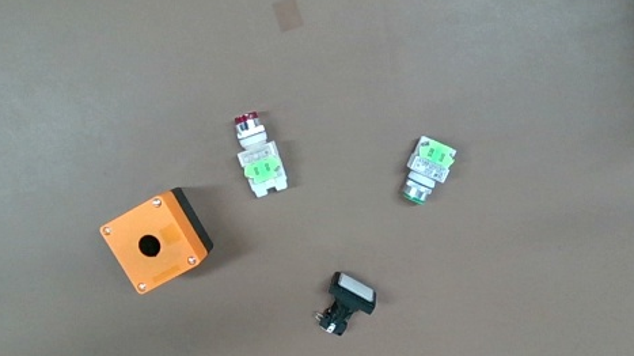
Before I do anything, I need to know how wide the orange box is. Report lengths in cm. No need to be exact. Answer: roughly 9 cm
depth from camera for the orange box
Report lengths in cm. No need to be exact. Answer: About 50 cm from the camera.
